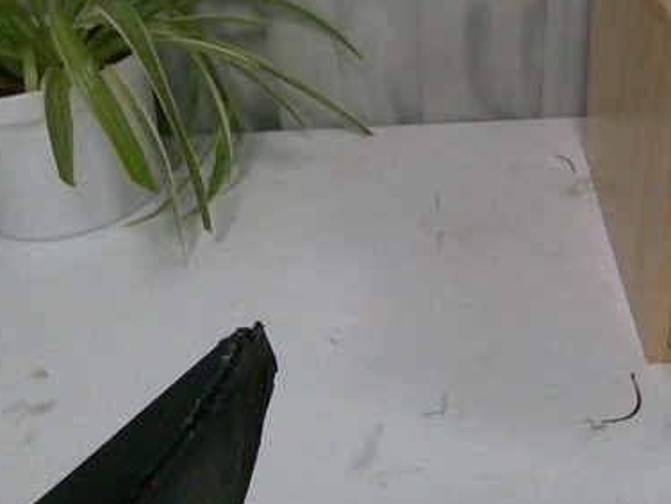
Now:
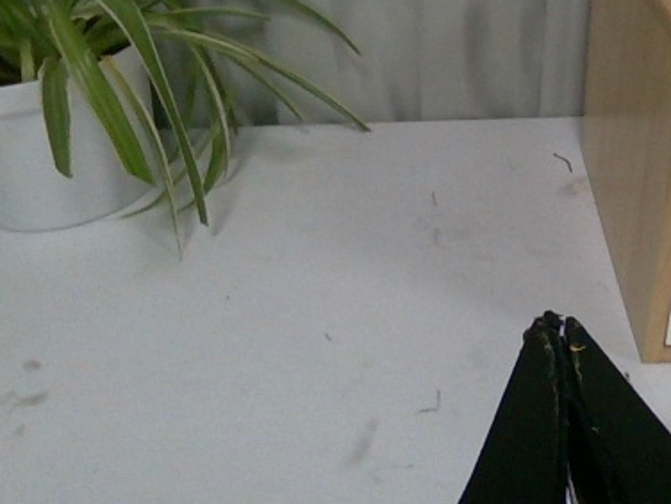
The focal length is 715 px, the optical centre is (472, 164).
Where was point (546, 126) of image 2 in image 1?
[549, 127]
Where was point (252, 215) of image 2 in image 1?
[256, 220]
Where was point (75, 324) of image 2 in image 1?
[82, 332]
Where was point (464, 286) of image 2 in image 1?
[469, 289]
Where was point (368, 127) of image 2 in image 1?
[371, 131]
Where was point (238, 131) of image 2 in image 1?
[241, 137]
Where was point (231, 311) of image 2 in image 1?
[236, 317]
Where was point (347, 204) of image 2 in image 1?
[350, 208]
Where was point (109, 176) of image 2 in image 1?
[114, 183]
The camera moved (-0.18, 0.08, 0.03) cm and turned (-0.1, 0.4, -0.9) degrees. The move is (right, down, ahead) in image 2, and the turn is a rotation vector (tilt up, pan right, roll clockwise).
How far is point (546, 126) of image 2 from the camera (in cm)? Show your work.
Same point in image 1: (549, 127)
Lens distortion: small
Corrected for the turn = (549, 127) rotated by (0.1, -0.4, 0.9) degrees = (545, 127)
Shift in x = 545 - 546 = -1 px, too small to triangulate
Depth by eye ≈ 68.3 cm
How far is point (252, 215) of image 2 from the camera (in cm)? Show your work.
Same point in image 1: (256, 220)
Lens distortion: small
Corrected for the turn = (256, 220) rotated by (0.1, -0.4, 0.9) degrees = (250, 215)
Shift in x = 250 - 252 = -2 px, too small to triangulate
Depth by eye ≈ 56.4 cm
